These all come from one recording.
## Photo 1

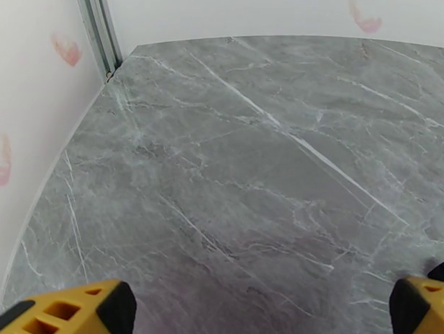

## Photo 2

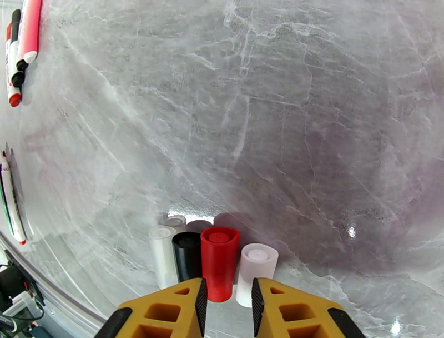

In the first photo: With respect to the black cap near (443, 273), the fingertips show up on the left side of the frame.
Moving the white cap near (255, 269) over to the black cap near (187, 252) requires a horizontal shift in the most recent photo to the left.
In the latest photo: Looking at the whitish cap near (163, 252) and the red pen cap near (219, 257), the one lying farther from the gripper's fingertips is the whitish cap.
